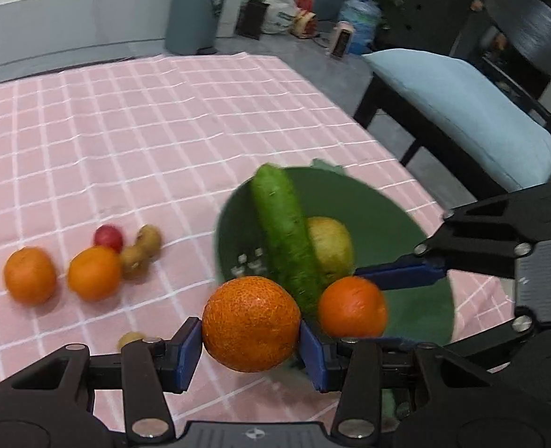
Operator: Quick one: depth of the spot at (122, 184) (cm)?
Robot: 32.0 cm.
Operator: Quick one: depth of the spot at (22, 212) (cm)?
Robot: 26.2 cm.
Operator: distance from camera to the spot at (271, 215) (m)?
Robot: 0.237 m.
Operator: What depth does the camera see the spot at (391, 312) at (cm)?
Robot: 29.1 cm.
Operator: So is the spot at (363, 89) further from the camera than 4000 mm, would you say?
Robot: No.
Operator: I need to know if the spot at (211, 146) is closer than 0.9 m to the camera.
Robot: Yes.
